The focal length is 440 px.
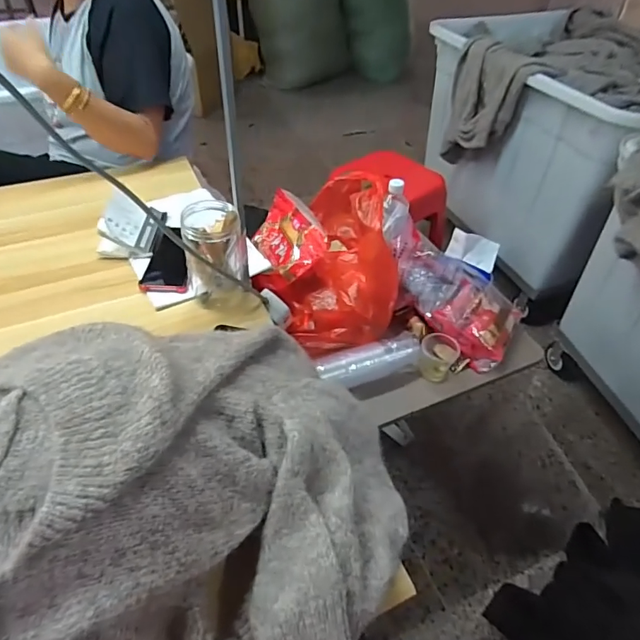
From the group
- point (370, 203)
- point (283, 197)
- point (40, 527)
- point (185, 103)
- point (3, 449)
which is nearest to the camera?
point (40, 527)

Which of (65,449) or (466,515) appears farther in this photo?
(466,515)

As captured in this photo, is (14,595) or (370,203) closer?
(14,595)

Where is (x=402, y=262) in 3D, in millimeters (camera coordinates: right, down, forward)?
(168, -118, 901)

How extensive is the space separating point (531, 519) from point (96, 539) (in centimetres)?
114.9

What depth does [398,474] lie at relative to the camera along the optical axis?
125.7 cm

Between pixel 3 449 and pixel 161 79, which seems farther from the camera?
pixel 161 79

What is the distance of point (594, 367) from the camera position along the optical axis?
4.140 ft

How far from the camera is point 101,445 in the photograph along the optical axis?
356 millimetres

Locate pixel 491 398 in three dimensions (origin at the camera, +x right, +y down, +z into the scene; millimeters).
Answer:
(540, 248, 1392)

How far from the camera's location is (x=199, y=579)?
398mm

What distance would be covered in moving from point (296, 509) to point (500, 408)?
1.099 m

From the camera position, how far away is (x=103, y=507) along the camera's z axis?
335 mm

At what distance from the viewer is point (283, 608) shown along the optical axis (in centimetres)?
38.0

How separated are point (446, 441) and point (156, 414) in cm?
114.1

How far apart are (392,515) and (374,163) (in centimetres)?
116.2

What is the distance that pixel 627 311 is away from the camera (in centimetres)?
108.9

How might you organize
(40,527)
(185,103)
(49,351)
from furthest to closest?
(185,103), (49,351), (40,527)

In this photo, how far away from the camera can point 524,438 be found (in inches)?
51.12

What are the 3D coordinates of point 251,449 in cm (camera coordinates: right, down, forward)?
(-6.9, 13.0, 44.5)

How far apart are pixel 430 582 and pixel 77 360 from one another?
101.3 cm

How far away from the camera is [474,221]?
5.463 ft

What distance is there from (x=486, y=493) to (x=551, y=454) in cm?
23.7
